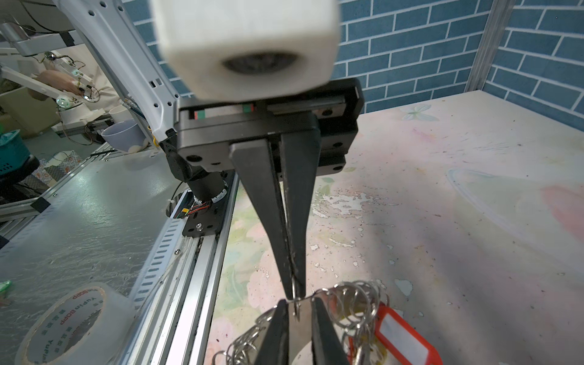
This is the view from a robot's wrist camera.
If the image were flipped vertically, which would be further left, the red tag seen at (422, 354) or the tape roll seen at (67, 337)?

The tape roll

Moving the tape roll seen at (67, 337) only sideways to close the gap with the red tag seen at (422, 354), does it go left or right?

Right

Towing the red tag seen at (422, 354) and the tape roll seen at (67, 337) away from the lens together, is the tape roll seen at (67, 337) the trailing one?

No

